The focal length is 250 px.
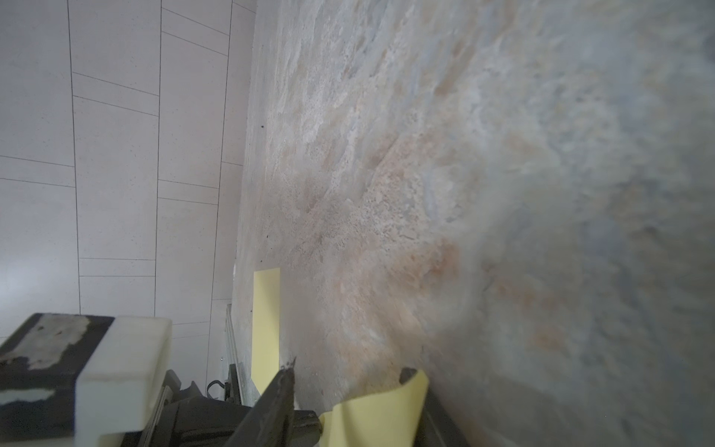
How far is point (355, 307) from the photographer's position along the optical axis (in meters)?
0.138

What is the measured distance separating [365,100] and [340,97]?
0.111 ft

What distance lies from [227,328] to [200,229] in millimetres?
248

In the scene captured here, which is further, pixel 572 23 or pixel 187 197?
pixel 187 197

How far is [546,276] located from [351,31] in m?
0.167

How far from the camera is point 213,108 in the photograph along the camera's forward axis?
600mm

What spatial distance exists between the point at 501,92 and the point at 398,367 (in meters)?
0.100

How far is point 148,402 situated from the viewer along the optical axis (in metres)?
0.094

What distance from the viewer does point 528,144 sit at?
0.222 ft

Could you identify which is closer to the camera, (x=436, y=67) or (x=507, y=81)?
(x=507, y=81)

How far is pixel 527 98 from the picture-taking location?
0.068m

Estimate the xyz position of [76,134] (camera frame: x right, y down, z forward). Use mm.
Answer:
(-543, -194, 504)

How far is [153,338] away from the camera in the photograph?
113 mm

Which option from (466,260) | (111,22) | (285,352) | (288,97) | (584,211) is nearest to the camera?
(584,211)

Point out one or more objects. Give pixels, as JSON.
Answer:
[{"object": "paper", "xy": [379, 414]}]

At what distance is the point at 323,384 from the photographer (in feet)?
0.549

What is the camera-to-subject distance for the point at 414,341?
3.93 inches

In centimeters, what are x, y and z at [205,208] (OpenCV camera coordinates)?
(-35.5, -6.6, 63.2)
